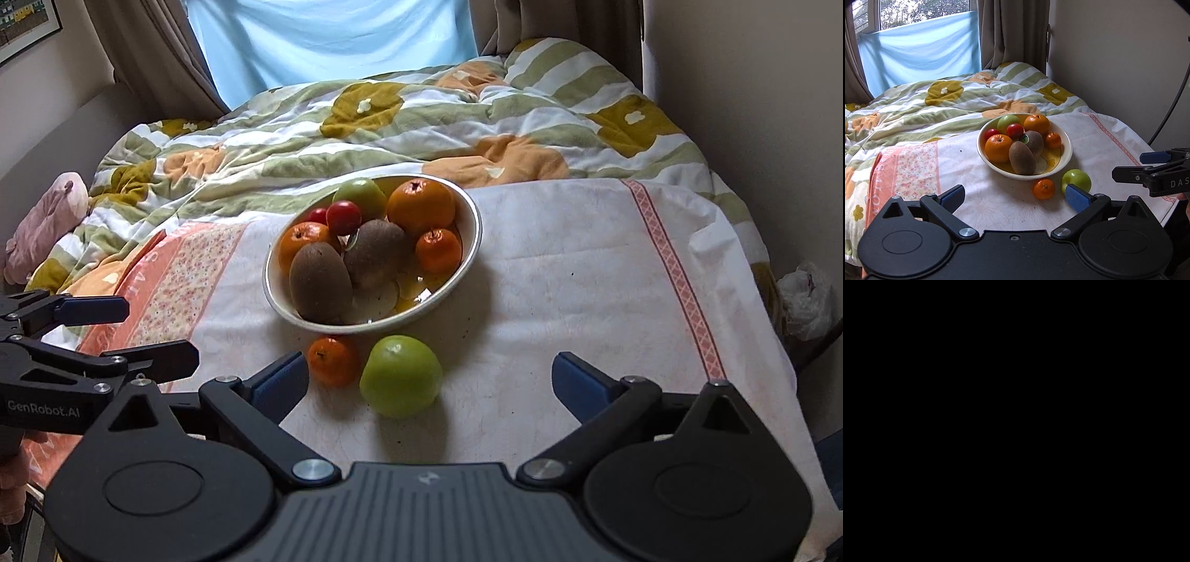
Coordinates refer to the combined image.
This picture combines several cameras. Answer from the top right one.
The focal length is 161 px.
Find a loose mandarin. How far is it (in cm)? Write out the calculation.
Location: (1044, 188)
Opposite edges: (1032, 189), (1055, 189)
Size in the image = 1055 - 1032 = 23 px
Actual size ≈ 3.9 cm
Distance from the camera = focal length * actual size / size in the image = 161 * 3.9 / 23 = 27.3 cm
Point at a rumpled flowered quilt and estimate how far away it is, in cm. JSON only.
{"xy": [942, 101], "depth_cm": 83.6}
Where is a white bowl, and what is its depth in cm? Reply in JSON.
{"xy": [1067, 159], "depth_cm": 29.8}
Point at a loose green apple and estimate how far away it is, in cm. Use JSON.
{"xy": [1077, 180], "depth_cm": 25.3}
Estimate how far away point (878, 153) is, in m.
0.316
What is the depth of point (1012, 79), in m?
1.107
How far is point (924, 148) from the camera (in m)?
0.354
